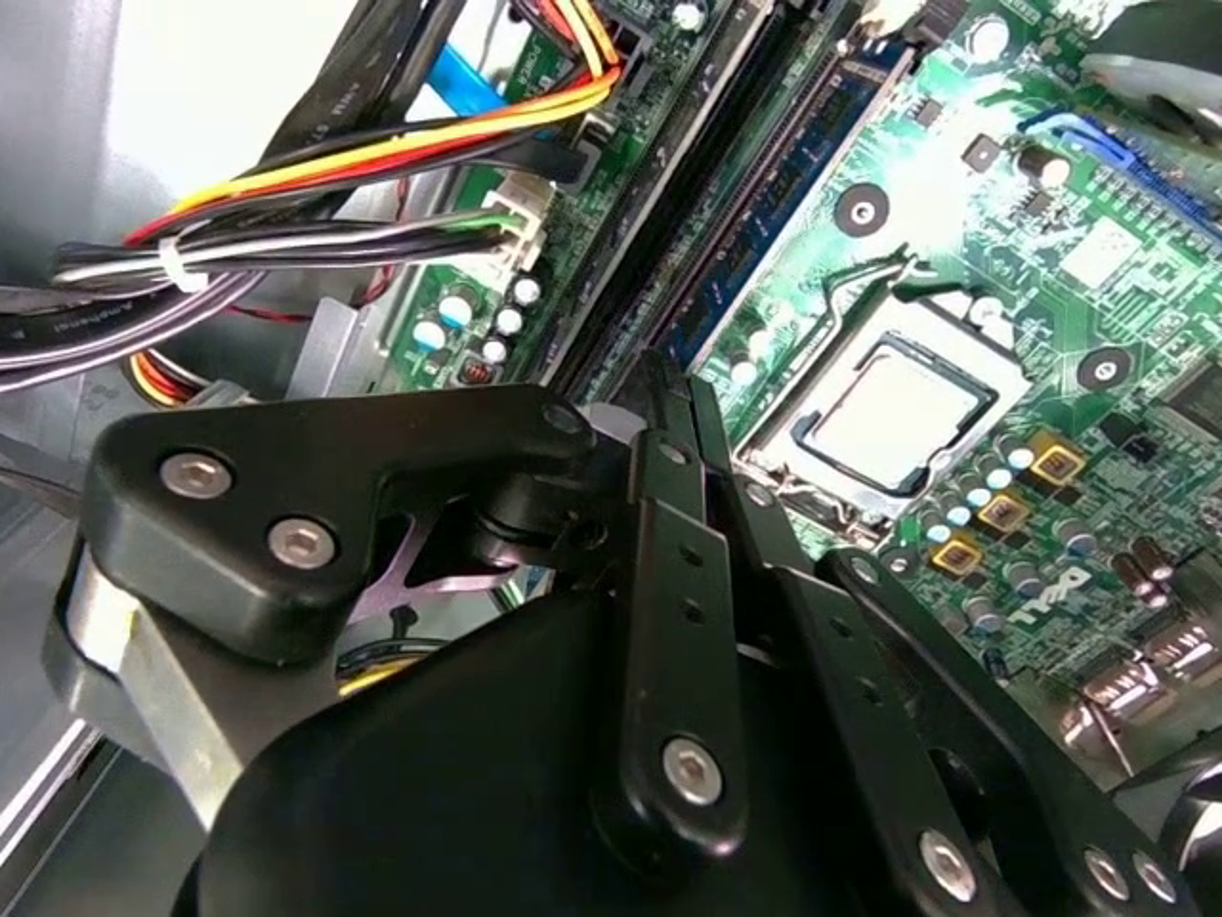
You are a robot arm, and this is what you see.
**Does the processor socket measure less than 0.02 m from side to side? Yes or no?**
No

